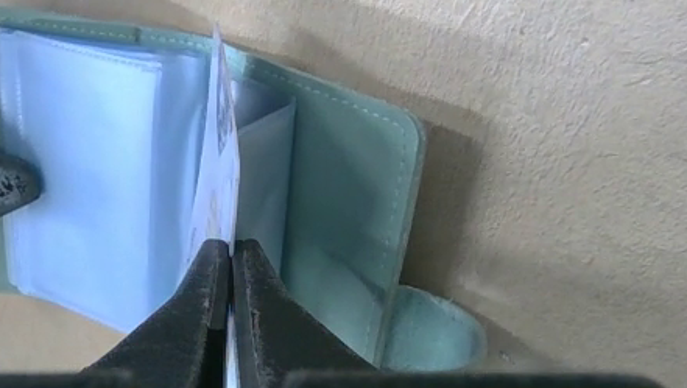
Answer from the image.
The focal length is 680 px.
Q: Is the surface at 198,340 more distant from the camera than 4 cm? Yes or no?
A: Yes
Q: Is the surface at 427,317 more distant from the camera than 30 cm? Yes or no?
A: No
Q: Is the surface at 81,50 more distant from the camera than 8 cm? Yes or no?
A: Yes
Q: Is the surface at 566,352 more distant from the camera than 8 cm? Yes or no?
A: Yes
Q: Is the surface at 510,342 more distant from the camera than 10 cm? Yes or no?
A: Yes
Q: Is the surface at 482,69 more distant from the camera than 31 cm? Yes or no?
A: No
